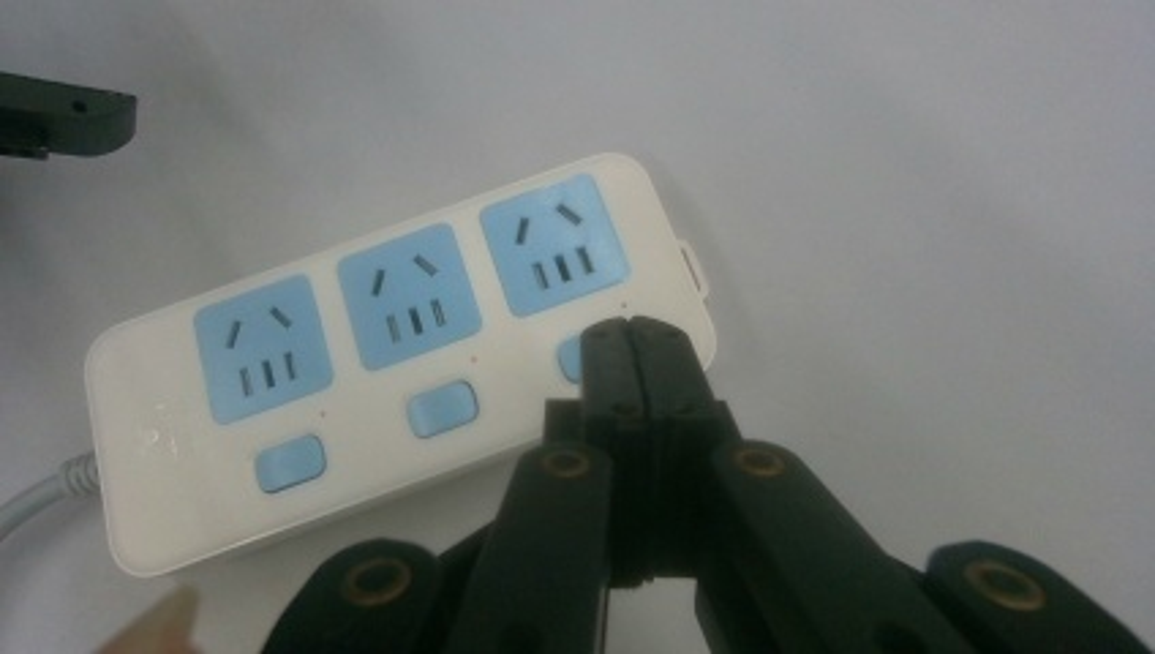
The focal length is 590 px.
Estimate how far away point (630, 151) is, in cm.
19.9
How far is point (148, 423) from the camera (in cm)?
15.6
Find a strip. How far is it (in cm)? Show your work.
Location: (369, 369)
Edges: (348, 244), (430, 478)
Span in the image = √((430 − 348)² + (478 − 244)²) = 248 px
True span ≈ 6.8 cm
Distance from the camera = focal length × true span / span in the image = 590 × 6.8 / 248 = 16.2 cm
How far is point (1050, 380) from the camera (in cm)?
17.6
